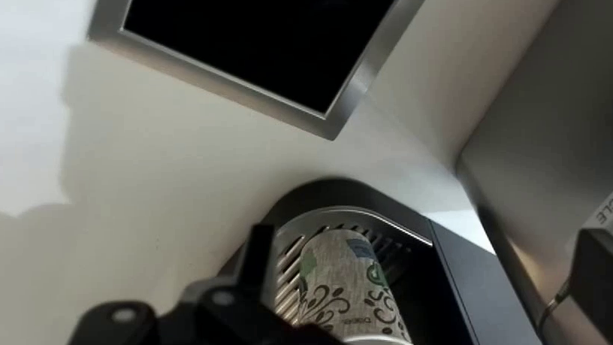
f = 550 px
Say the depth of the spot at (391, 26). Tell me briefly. Roughly 39.0 centimeters.
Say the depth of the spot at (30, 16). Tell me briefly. Roughly 36.6 centimeters.
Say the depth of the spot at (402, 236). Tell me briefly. Roughly 44.6 centimeters.
